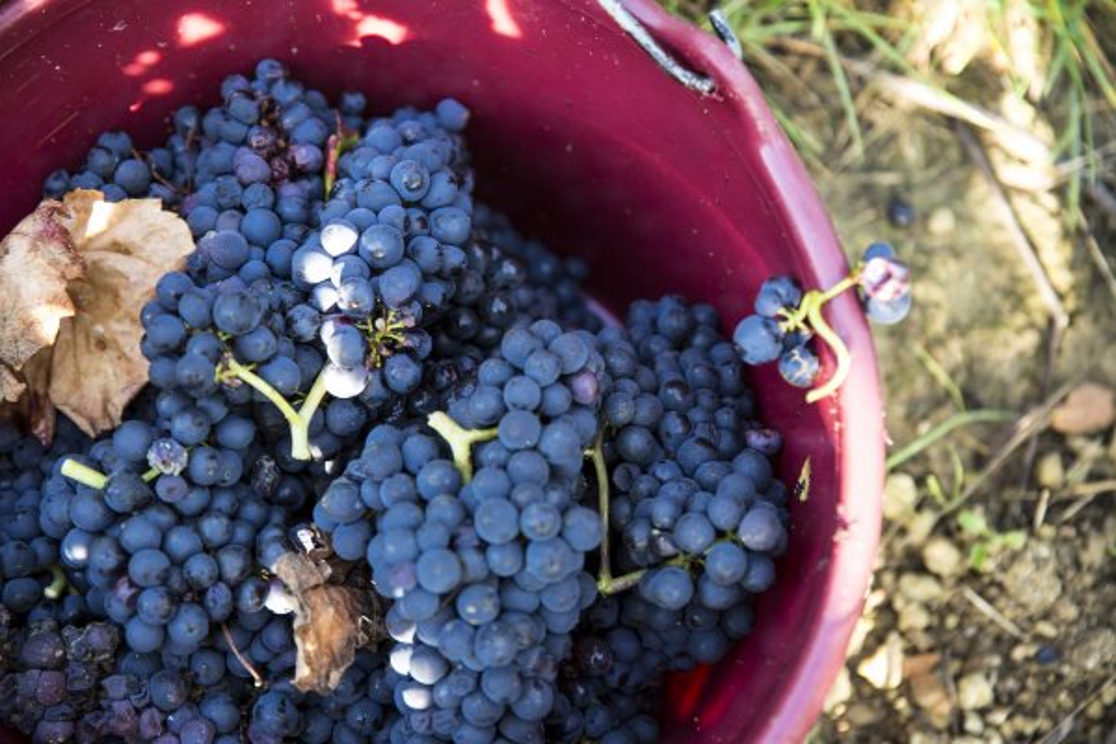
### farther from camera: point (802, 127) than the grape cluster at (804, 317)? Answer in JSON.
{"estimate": true}

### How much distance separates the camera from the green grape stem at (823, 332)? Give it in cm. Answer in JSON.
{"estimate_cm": 56.7}

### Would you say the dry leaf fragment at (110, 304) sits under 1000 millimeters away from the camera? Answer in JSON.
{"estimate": true}

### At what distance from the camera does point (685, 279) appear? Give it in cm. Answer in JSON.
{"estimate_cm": 68.7}

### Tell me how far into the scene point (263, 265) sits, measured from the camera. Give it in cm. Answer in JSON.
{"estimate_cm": 60.1}

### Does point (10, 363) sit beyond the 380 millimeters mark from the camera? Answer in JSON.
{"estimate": true}

